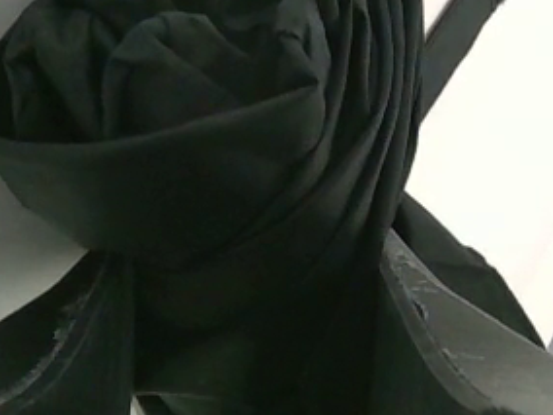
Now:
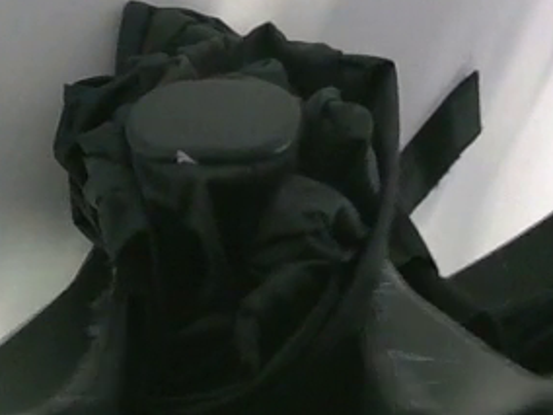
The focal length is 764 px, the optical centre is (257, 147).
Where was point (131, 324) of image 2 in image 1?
on the gripper
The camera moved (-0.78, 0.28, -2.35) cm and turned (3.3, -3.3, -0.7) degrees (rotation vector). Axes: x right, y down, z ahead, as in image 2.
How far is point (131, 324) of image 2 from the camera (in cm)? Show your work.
Same point in image 1: it moves with the camera, so can't triangulate
Estimated depth ≈ 10.4 cm
